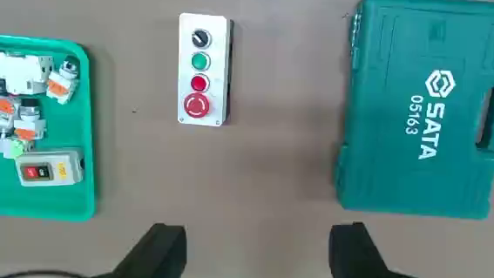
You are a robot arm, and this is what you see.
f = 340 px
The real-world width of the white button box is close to 80mm.
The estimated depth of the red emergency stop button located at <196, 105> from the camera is 519mm.
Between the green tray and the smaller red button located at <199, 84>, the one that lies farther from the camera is the green tray.
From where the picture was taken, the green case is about 551mm away.
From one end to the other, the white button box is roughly 167mm.
